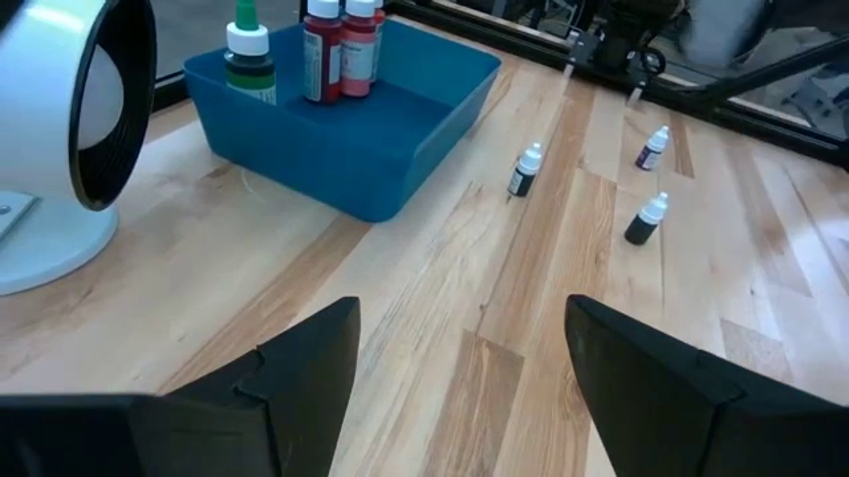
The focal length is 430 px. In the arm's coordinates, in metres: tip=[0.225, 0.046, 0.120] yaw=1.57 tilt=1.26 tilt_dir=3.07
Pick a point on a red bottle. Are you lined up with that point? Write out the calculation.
Red bottle: at (323, 24)
Spot straight below the gripper: below the picture
Offset right in the picture ~ -0.102 m
Offset up in the picture ~ 0.350 m
Picture right, in the arm's axes = (cos(yaw), sin(yaw)) = (cos(1.57), sin(1.57)) = (0.001, 1.000)
Picture up, in the arm's axes = (-sin(yaw), cos(yaw)) = (-1.000, 0.001)
Move = offset right * picture right + offset up * picture up = -0.102 * (0.001, 1.000) + 0.350 * (-1.000, 0.001) = (-0.350, -0.102) m
Target = tip + move = (0.225, 0.046) + (-0.350, -0.102) = (-0.125, -0.056) m
Length of the move = sqrt((-0.350)**2 + (-0.102)**2) = 0.365 m
Lined up (within 0.02 m)? 0.365 >= 0.02, so no
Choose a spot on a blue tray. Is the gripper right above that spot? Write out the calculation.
Blue tray: at (352, 151)
Spot straight below the gripper: below the picture
Offset right in the picture ~ -0.049 m
Offset up in the picture ~ 0.186 m
Picture right, in the arm's axes = (cos(yaw), sin(yaw)) = (cos(1.57), sin(1.57)) = (0.001, 1.000)
Picture up, in the arm's axes = (-sin(yaw), cos(yaw)) = (-1.000, 0.001)
Move = offset right * picture right + offset up * picture up = -0.049 * (0.001, 1.000) + 0.186 * (-1.000, 0.001) = (-0.186, -0.049) m
Target = tip + move = (0.225, 0.046) + (-0.186, -0.049) = (0.039, -0.003) m
Length of the move = sqrt((-0.186)**2 + (-0.049)**2) = 0.192 m
Lined up (within 0.02 m)? 0.192 >= 0.02, so no
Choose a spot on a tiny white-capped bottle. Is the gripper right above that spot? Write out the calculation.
Tiny white-capped bottle: at (528, 164)
Spot straight below the gripper: below the picture
Offset right in the picture ~ 0.096 m
Offset up in the picture ~ 0.261 m
Picture right, in the arm's axes = (cos(yaw), sin(yaw)) = (cos(1.57), sin(1.57)) = (0.001, 1.000)
Picture up, in the arm's axes = (-sin(yaw), cos(yaw)) = (-1.000, 0.001)
Move = offset right * picture right + offset up * picture up = 0.096 * (0.001, 1.000) + 0.261 * (-1.000, 0.001) = (-0.261, 0.096) m
Target = tip + move = (0.225, 0.046) + (-0.261, 0.096) = (-0.036, 0.142) m
Length of the move = sqrt((-0.261)**2 + 0.096**2) = 0.278 m
Lined up (within 0.02 m)? 0.278 >= 0.02, so no
